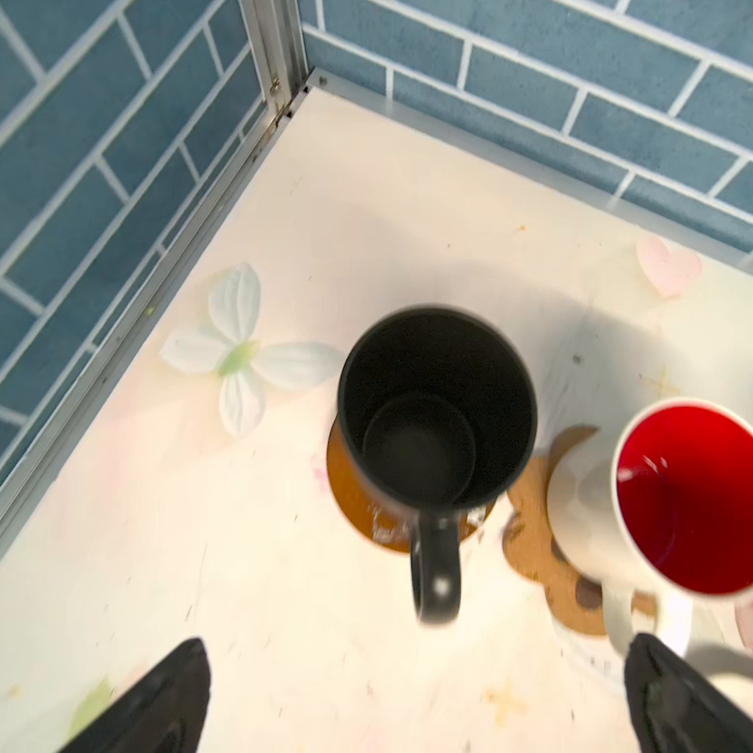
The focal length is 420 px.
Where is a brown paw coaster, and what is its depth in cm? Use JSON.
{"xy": [527, 546], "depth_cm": 25.6}
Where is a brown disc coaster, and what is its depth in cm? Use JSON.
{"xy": [349, 501], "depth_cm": 25.9}
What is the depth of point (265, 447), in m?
0.265
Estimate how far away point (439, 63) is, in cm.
34.0
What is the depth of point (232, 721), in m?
0.224
